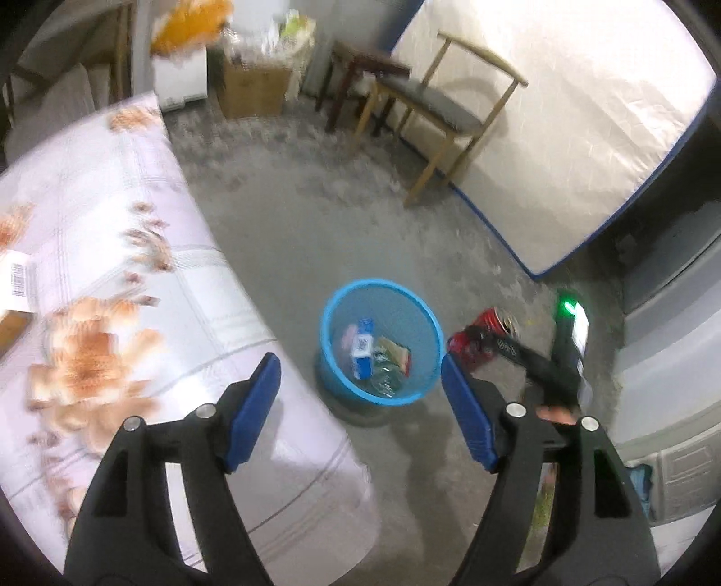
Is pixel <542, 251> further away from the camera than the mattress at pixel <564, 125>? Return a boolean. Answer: True
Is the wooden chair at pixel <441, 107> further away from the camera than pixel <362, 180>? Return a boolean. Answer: False
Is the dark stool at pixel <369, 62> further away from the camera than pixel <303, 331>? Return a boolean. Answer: True
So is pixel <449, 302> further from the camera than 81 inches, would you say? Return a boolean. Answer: False
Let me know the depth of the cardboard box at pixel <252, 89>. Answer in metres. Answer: 0.934 metres.
